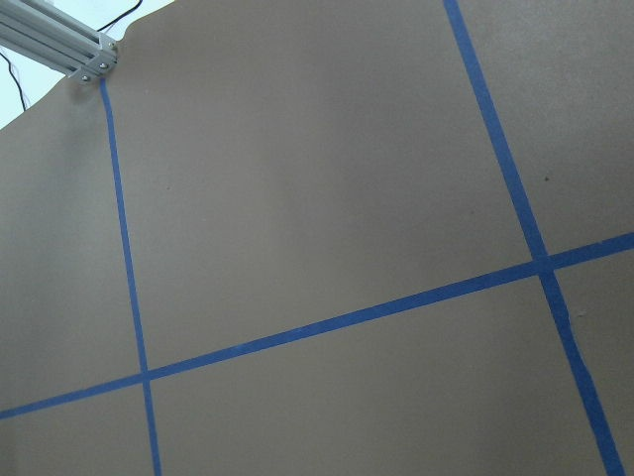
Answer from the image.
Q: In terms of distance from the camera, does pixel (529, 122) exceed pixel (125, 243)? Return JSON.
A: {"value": false}
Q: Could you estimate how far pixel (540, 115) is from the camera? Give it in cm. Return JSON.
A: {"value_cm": 33.0}
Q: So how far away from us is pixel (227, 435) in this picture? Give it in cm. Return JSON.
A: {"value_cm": 42.1}
